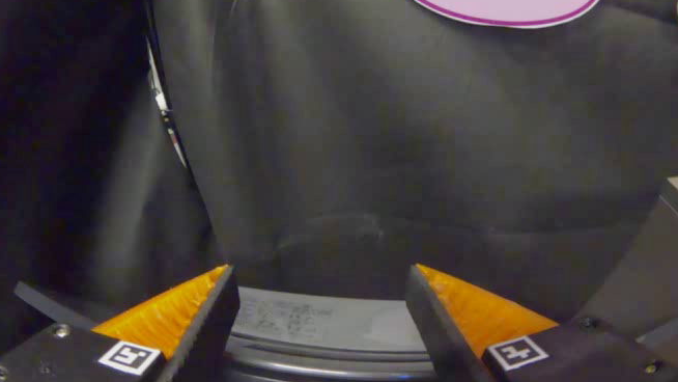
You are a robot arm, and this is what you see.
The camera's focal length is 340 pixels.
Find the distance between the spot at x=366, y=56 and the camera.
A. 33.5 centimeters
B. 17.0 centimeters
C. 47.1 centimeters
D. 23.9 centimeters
D
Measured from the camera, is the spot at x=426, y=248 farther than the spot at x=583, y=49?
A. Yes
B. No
A
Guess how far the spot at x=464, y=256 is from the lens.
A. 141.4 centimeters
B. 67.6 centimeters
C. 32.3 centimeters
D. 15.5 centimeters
C
